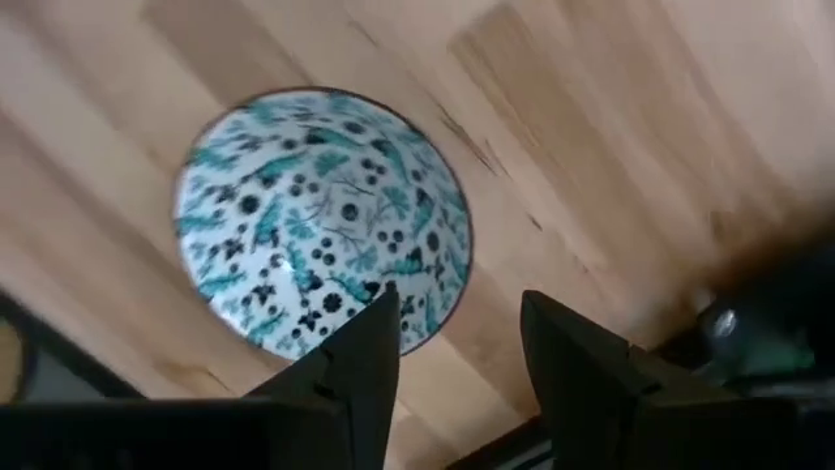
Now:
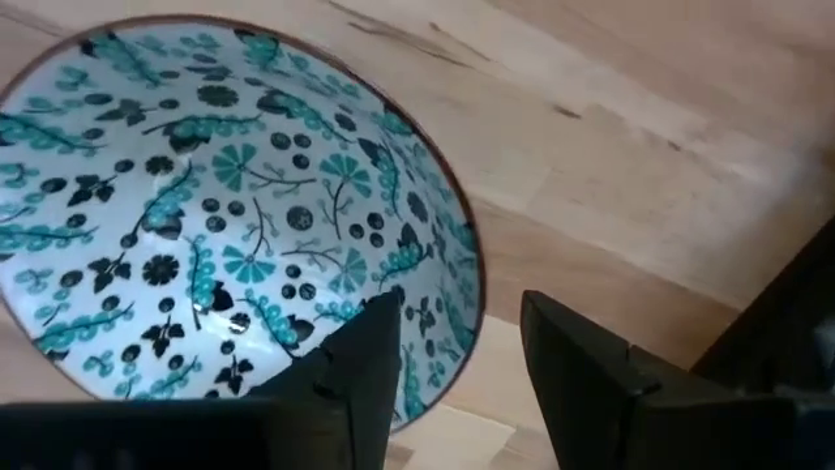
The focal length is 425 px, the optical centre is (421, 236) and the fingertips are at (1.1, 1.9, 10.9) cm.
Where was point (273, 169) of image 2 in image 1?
[352, 176]
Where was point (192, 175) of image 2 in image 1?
[301, 157]
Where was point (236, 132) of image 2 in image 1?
[344, 146]
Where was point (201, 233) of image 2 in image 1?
[283, 192]
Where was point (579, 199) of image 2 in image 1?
[522, 275]
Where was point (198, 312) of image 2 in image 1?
[257, 242]
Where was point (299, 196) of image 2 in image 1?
[357, 199]
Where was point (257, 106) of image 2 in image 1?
[370, 142]
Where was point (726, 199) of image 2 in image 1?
[599, 310]
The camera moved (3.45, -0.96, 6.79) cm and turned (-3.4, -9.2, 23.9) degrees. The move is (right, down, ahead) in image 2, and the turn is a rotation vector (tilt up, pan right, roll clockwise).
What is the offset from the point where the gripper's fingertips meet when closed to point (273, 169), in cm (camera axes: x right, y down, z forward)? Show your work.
Same point in image 1: (352, 176)
Lens distortion: small
With the camera's turn undone = (352, 176) rotated by (3.4, 9.2, -23.9) degrees = (395, 171)
Disparity in x = 395 - 273 = 122 px
Pixels from centre = 395 - 421 = -26 px
Depth = (focal length · move right - pixels from centre · move ahead) / disparity = (425 · 3.45 - (-26) · 6.79) / 122 = (1466.25 - (-176.54)) / 122 = 1642.79 / 122 = 13.5 cm
Right of the camera = (x - centre x) · depth / focal length = (273 - 421) · 13.5 / 425 = -4.7 cm
Down from the camera = (y - centre y) · depth / focal length = (169 - 236) · 13.5 / 425 = -2.1 cm
Offset = (right, down, depth) - fingertips = (-4.7, -2.1, 13.5) - (1.1, 1.9, 10.9) = (-5.8, -4.0, 2.6) cm
Is that point where the fingertips would close? no
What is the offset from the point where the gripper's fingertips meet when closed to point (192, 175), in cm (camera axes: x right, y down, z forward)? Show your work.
Same point in image 1: (301, 157)
Lens distortion: small
With the camera's turn undone = (301, 157) rotated by (3.4, 9.2, -23.9) degrees = (344, 175)
Disparity in x = 344 - 192 = 152 px
Pixels from centre = 344 - 421 = -77 px
Depth = (focal length · move right - pixels from centre · move ahead) / disparity = (425 · 3.45 - (-77) · 6.79) / 152 = (1466.25 - (-522.83)) / 152 = 1989.08 / 152 = 13.1 cm
Right of the camera = (x - centre x) · depth / focal length = (192 - 421) · 13.1 / 425 = -7.1 cm
Down from the camera = (y - centre y) · depth / focal length = (175 - 236) · 13.1 / 425 = -1.9 cm
Offset = (right, down, depth) - fingertips = (-7.1, -1.9, 13.1) - (1.1, 1.9, 10.9) = (-8.2, -3.8, 2.2) cm
Is that point where the fingertips would close? no
